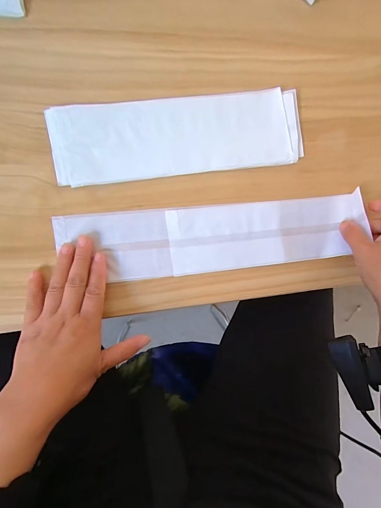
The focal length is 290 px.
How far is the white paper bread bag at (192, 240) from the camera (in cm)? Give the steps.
Opposite edges: (55, 248), (367, 219)
Physical size: about 36.2 cm
Size in the image = sqrt((367 - 55)^2 + (248 - 219)^2) = 313 px
Distance = focal length * physical size / size in the image = 290 * 36.2 / 313 = 33.5 cm
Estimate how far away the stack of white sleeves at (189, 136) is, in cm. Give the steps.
Opposite edges: (50, 149), (300, 123)
Physical size: about 28.1 cm
Size in the image = sqrt((300 - 50)^2 + (149 - 123)^2) = 251 px
Distance = focal length * physical size / size in the image = 290 * 28.1 / 251 = 32.5 cm
